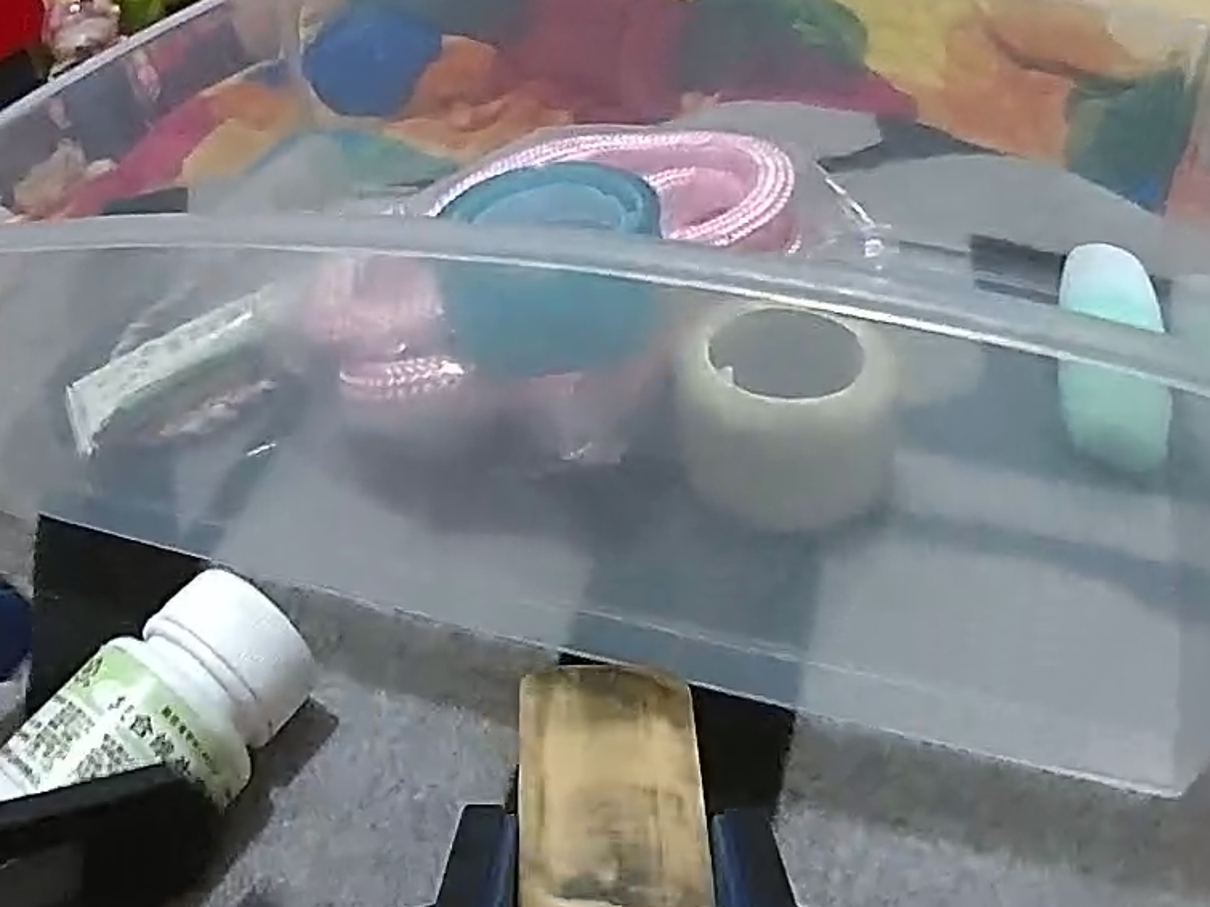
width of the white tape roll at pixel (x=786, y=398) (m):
0.023
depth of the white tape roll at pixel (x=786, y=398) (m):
0.100
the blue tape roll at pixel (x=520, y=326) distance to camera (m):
0.104
